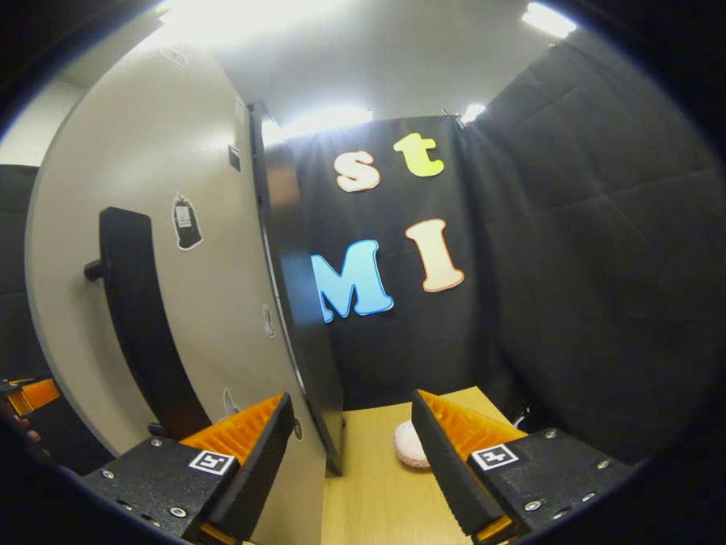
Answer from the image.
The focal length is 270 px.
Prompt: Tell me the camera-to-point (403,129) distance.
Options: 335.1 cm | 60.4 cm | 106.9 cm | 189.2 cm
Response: 106.9 cm

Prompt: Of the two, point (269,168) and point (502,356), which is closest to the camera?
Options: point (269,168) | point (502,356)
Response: point (269,168)

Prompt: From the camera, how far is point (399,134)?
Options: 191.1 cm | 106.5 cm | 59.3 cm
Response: 106.5 cm

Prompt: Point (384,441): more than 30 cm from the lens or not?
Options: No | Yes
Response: Yes

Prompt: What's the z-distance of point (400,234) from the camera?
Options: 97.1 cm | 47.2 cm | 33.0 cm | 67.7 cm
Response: 97.1 cm

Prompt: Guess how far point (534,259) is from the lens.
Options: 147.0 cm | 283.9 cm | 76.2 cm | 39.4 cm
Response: 76.2 cm

